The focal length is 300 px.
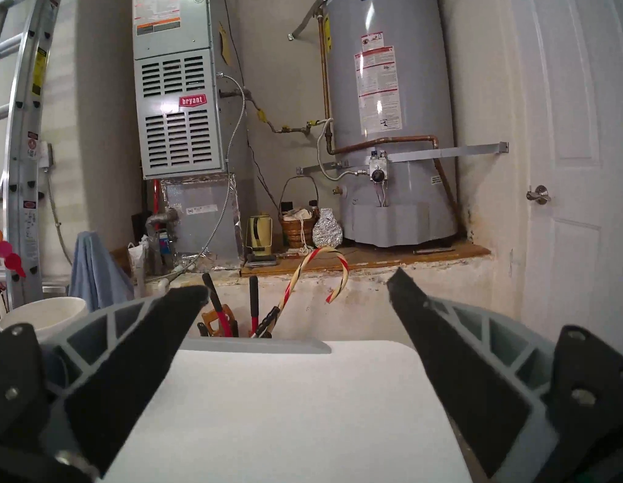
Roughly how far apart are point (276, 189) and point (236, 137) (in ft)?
1.863

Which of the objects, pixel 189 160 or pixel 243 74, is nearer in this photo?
pixel 189 160

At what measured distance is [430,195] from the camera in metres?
1.338

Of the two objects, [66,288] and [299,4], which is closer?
[66,288]

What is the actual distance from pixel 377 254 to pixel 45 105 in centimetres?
166.5

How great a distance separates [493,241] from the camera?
4.314ft

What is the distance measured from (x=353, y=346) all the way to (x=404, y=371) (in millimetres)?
78

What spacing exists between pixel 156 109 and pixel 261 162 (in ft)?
2.733

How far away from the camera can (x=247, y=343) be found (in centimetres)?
40.9

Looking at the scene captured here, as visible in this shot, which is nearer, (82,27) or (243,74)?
(82,27)

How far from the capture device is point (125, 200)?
4.798 feet

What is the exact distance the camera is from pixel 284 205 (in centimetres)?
169.7

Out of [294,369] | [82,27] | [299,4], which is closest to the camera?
[294,369]

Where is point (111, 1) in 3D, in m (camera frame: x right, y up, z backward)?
(-1.054, 1.252, -1.193)

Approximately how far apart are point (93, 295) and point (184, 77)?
2.982ft

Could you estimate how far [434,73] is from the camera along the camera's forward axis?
1.273 meters

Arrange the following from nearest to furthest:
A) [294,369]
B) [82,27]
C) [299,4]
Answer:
[294,369] < [82,27] < [299,4]

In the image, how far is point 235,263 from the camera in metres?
1.447

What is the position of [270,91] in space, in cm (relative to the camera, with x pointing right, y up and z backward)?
(-26.1, 96.5, -180.9)

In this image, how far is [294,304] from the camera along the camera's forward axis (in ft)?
4.287

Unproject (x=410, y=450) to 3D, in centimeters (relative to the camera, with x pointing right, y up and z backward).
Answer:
(8.5, -18.1, -24.5)

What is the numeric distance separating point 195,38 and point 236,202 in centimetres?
72.9

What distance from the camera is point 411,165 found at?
129.1 cm
